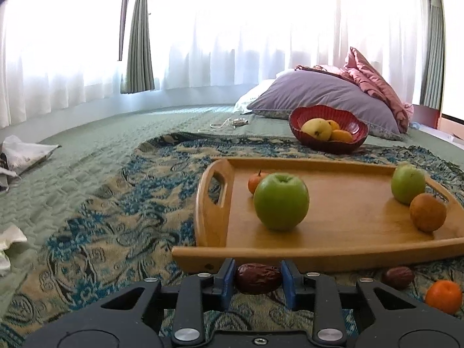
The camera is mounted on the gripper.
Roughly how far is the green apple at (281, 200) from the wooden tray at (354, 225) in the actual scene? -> About 10.4 centimeters
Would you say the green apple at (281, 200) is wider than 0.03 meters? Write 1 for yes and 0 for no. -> 1
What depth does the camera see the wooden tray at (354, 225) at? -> About 27.2 centimeters
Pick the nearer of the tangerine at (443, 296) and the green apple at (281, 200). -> The tangerine
